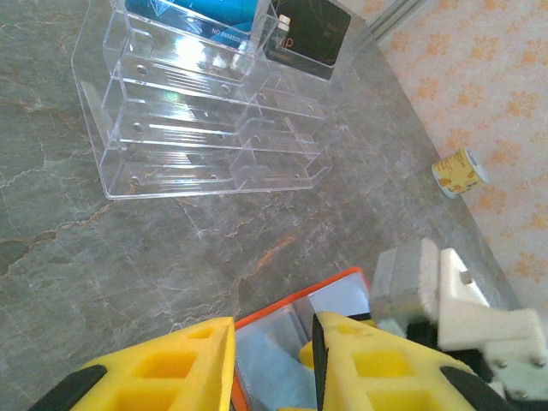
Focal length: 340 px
[request] Distance of the spot at (521,149) from the lens? Round it.
[reply] The spot at (521,149) sits about 0.63m away.
[request] Which is the more distant of the spot at (83,255) and the spot at (497,156)?
[reply] It would be the spot at (497,156).
[request] please estimate depth for the holder @ (175,128)
Round it.
[reply] Estimated at 0.23m.
[request] Find the distance between the spot at (73,172) and the camera. Round it.
[reply] Approximately 0.19m.
[request] How far away does the spot at (123,200) sit from the point where this was shot? Round it.
[reply] The spot at (123,200) sits about 0.20m away.
[request] I need to know if the spot at (218,154) is closer than 0.1m to the camera. Answer yes or no.
[reply] no
[request] Tell me how far it is between the holder @ (175,128) and the spot at (521,149). Round it.
[reply] About 0.68m.
